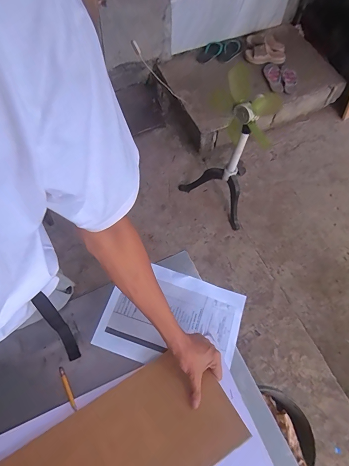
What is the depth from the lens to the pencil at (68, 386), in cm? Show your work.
Edge pixels: (60, 367), (75, 411)
Actual span parallel to the image plane ≈ 9.3 cm
Span in the image = √((75 - 60)² + (411 - 367)²) = 46 px
Focal length ≈ 290 px
Depth = focal length · actual span / span in the image = 290 · 9.3 / 46 = 58.6 cm
